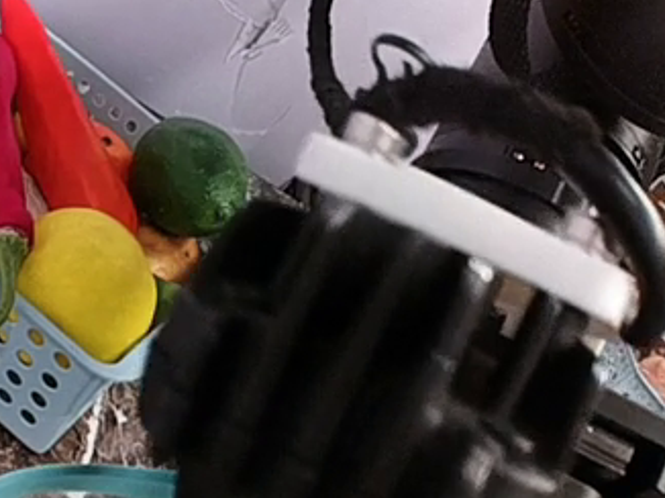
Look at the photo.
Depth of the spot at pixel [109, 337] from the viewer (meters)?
The spot at pixel [109, 337] sits about 0.281 meters away.
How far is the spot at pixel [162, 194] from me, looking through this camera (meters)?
The camera is 0.379 meters from the spot at pixel [162, 194].
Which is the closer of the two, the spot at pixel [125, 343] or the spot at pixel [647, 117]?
Should be the spot at pixel [647, 117].
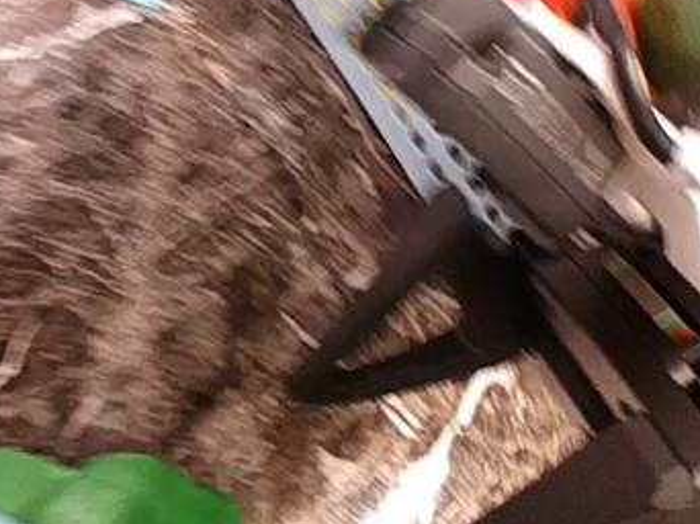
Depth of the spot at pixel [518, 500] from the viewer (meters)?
The spot at pixel [518, 500] sits about 0.134 meters away.
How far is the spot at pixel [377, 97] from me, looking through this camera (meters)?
The camera is 0.312 meters from the spot at pixel [377, 97].
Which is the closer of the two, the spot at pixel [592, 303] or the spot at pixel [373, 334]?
Should be the spot at pixel [592, 303].
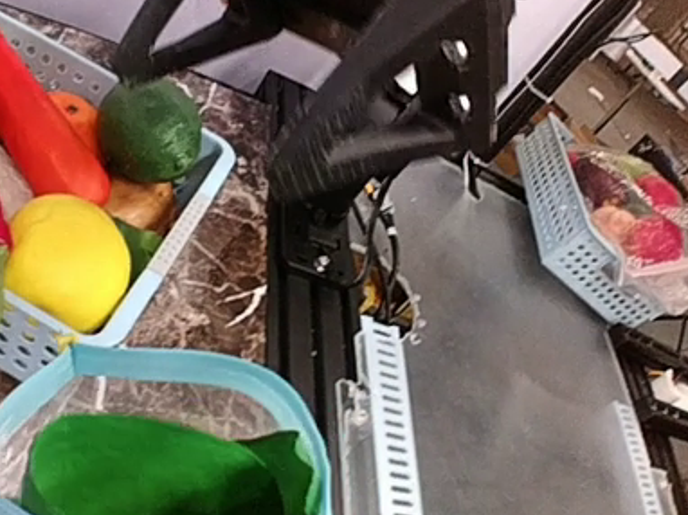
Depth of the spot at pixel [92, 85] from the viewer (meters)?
The spot at pixel [92, 85] sits about 0.413 meters away.
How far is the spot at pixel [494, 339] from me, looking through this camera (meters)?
The camera is 0.612 meters from the spot at pixel [494, 339].
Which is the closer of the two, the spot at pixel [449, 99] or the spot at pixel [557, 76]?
Should be the spot at pixel [449, 99].
